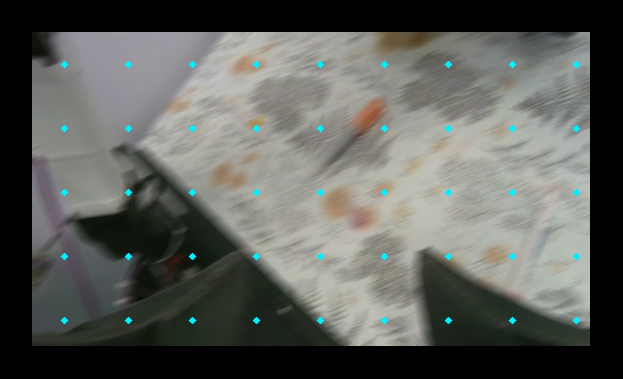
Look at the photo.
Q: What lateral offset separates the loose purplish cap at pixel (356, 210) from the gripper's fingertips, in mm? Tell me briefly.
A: 24 mm right, more or less.
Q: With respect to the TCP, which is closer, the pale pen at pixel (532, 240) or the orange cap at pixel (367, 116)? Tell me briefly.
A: I'd say the pale pen.
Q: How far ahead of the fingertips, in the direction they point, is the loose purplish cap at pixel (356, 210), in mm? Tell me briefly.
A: I'd say 190 mm.
